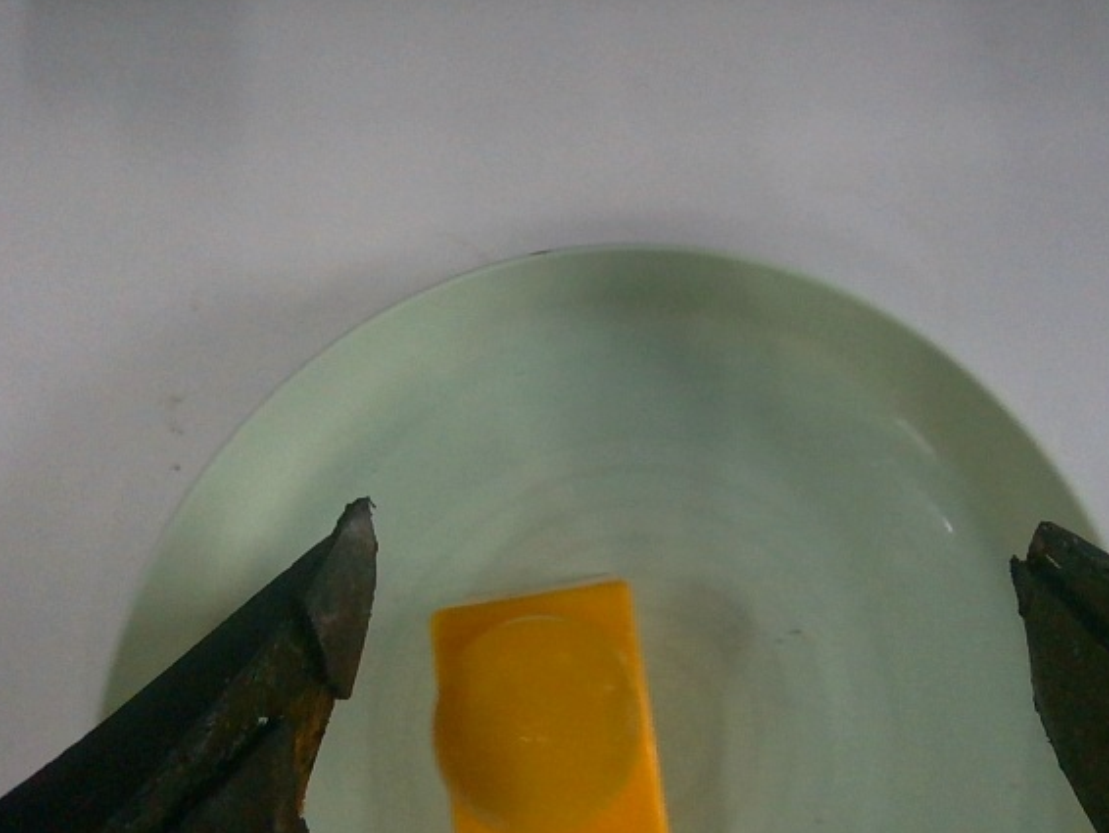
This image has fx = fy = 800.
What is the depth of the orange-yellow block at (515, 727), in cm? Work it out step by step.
True size ≈ 2.7 cm
Edges: (436, 739), (649, 708)
Size in pixels = √((649 − 436)² + (739 − 708)²) = 215 px
Depth = focal length × true size ÷ size in pixels = 800 × 2.7 ÷ 215 = 10.0 cm
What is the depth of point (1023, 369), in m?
0.171
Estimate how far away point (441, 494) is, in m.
0.153
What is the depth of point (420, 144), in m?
0.174
